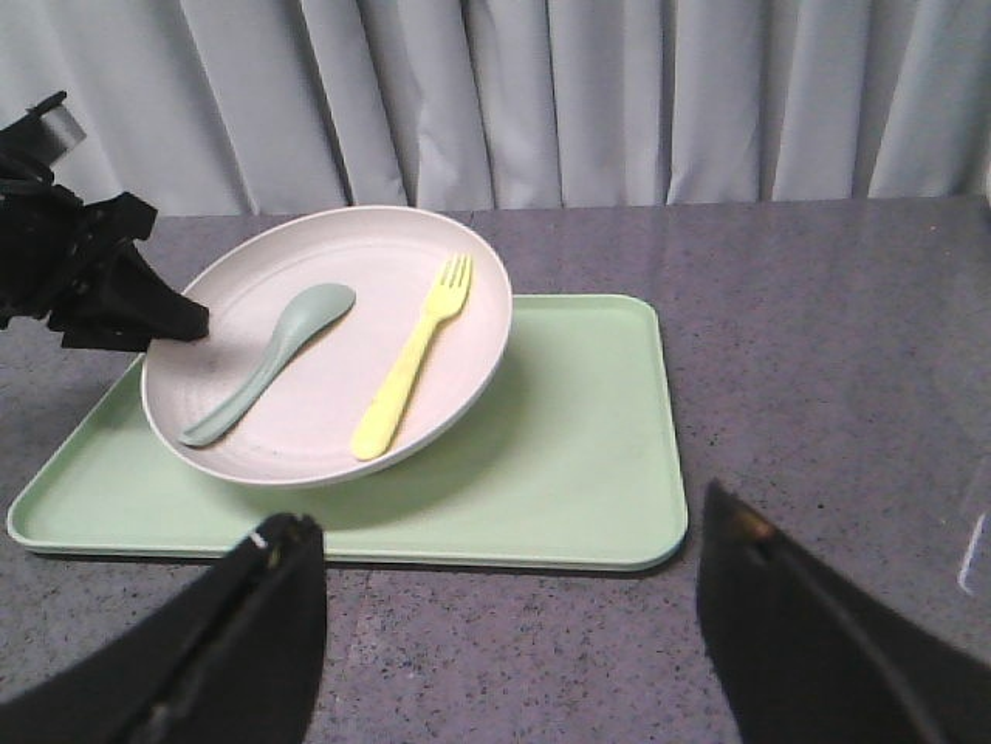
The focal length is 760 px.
Query: Lateral offset direction of the plate at (387, 251) relative to the TCP: left or right?
Result: Left
Query: to reach the fork do the jaws go right? Reply YES or NO.
Result: NO
Query: lateral offset of the green tray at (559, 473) from the gripper fingers? In cm, please.
Result: 3.5 centimetres right
Query: Determine whether the green spoon is within 33 centimetres of the end-effector fingertips. Reply YES or NO.
Result: NO
Query: From the fingertips, how far forward (along the gripper axis) is the green tray? In cm, please.
Result: 29.1 centimetres
